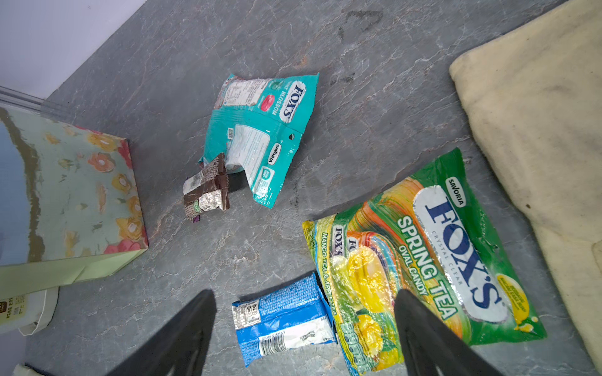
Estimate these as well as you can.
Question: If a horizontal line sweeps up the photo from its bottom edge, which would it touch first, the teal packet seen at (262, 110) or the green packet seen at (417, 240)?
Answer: The green packet.

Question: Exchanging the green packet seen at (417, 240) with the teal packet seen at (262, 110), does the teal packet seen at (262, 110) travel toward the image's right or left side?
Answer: Right.

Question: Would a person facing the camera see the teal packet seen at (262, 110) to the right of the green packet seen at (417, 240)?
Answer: Yes.

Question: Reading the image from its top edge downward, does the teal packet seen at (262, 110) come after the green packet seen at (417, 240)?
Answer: No.

